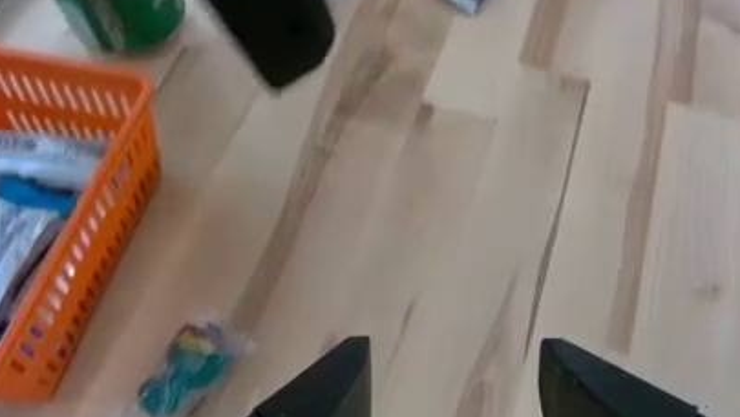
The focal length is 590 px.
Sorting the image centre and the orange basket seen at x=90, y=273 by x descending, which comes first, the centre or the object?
The centre

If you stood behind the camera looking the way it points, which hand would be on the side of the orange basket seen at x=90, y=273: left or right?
Left

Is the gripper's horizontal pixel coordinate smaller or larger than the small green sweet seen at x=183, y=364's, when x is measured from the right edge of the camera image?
Smaller

